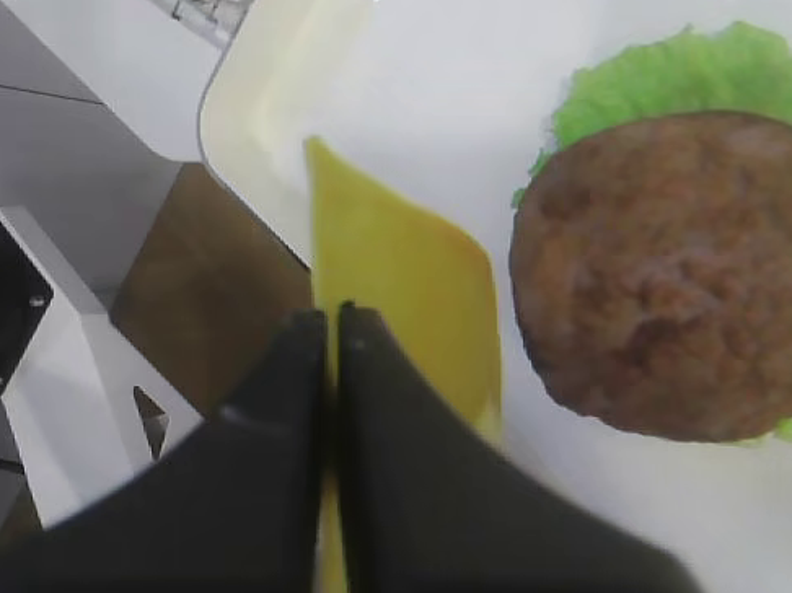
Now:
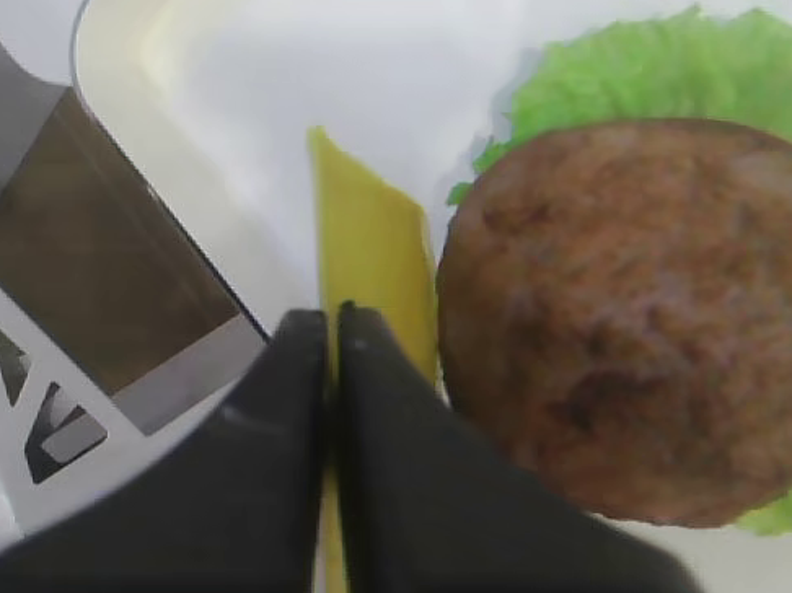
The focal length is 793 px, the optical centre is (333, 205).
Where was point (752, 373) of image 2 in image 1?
[767, 301]
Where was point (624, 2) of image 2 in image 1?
[639, 31]
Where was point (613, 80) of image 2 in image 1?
[633, 91]
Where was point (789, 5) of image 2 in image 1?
[771, 15]
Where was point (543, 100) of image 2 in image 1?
[579, 114]
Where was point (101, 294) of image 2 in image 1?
[214, 377]
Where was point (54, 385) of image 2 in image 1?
hidden
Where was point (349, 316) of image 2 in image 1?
on the gripper
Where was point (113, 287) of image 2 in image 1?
[224, 370]
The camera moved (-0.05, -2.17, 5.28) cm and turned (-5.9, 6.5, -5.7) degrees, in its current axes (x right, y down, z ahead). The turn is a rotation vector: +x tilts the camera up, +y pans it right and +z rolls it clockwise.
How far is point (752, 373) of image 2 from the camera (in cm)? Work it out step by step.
Same point in image 1: (767, 301)
Lens distortion: small
Corrected for the turn = (767, 301) rotated by (5.9, -6.5, 5.7) degrees = (646, 252)
Disparity in y = 252 − 373 = -121 px
Pixels from centre = 252 − 205 = 47 px
Depth = (focal length × move down − pixels from centre × move ahead) / disparity = (793 × (-2.17) − 47 × 5.28) / (-121) = (-1720.81 − 248.16) / (-121) = -1968.97 / (-121) = 16.3 cm
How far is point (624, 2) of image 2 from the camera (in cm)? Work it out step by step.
Same point in image 1: (639, 31)
Lens distortion: small
Corrected for the turn = (639, 31) rotated by (5.9, -6.5, 5.7) degrees = (565, -22)
Disparity in x = 565 − 624 = -59 px
Pixels from centre = 565 − 333 = 232 px
Depth = (focal length × move right − pixels from centre × move ahead) / disparity = (793 × (-0.05) − 232 × 5.28) / (-59) = (-39.65 − 1224.96) / (-59) = -1264.61 / (-59) = 21.4 cm
